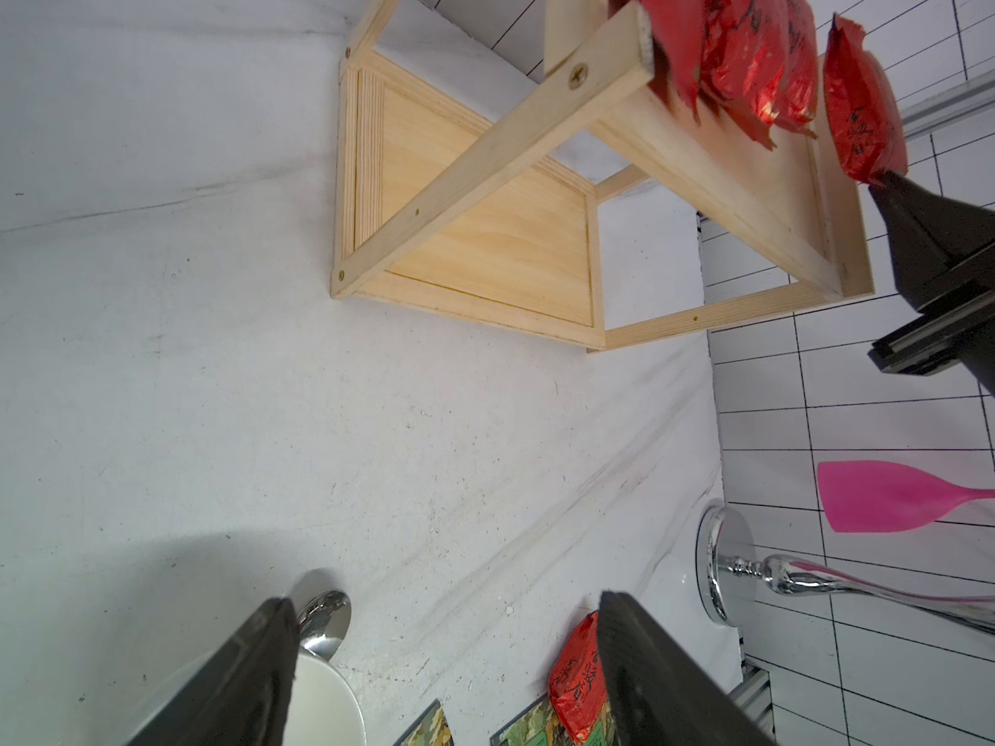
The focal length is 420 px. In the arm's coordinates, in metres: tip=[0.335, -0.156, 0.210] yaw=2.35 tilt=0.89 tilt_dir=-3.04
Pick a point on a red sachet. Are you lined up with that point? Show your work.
Red sachet: pixel (860, 102)
Where the gripper would land if lowered vertically: (237, 520)
Offset right in the image ≈ 0.231 m
Offset up in the image ≈ 0.203 m
Image right, in the arm's axes = (cos(yaw), sin(yaw)) = (cos(2.35), sin(2.35)) = (-0.703, 0.711)
Image up, in the arm's axes = (-sin(yaw), cos(yaw)) = (-0.711, -0.703)
Move = offset right × image right + offset up × image up = 0.231 × (-0.703, 0.711) + 0.203 × (-0.711, -0.703) = (-0.307, 0.022) m
New position = tip + move = (0.335, -0.156) + (-0.307, 0.022) = (0.028, -0.134) m
Distance to move = √((-0.307)² + 0.022²) = 0.308 m
Lined up (within 0.02 m)? 0.308 ≥ 0.02, so no
